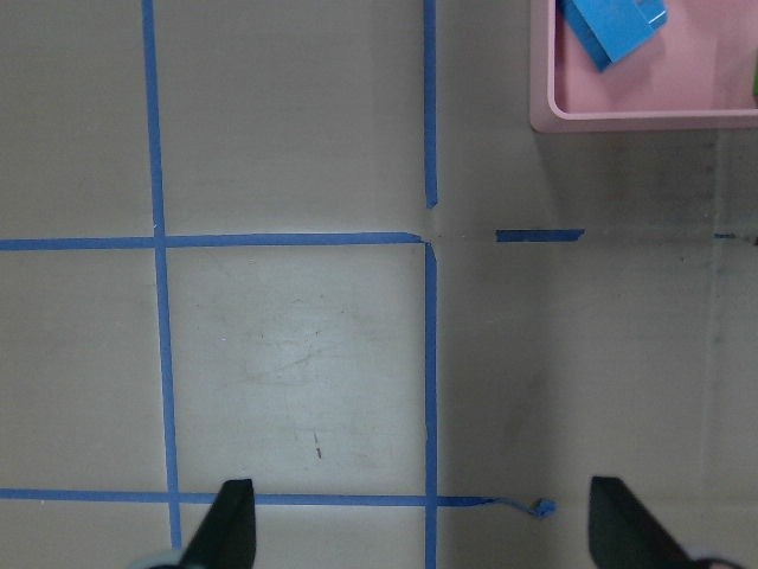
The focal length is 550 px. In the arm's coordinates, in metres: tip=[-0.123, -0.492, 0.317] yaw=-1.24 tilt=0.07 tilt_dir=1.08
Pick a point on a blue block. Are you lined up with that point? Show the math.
Blue block: at (614, 26)
Going straight down, the gripper lands at: (417, 328)
Error right in the image ~ 0.153 m
Error up in the image ~ 0.234 m
Image right, in the arm's axes = (cos(yaw), sin(yaw)) = (cos(-1.24), sin(-1.24)) = (0.325, -0.946)
Image up, in the arm's axes = (-sin(yaw), cos(yaw)) = (0.946, 0.325)
Move = error right * image right + error up * image up = 0.153 * (0.325, -0.946) + 0.234 * (0.946, 0.325) = (0.271, -0.069) m
New position = tip + move = (-0.123, -0.492) + (0.271, -0.069) = (0.148, -0.561) m
Distance to move = sqrt(0.271**2 + (-0.069)**2) = 0.280 m
Lined up (within 0.02 m)? 0.280 >= 0.02, so no
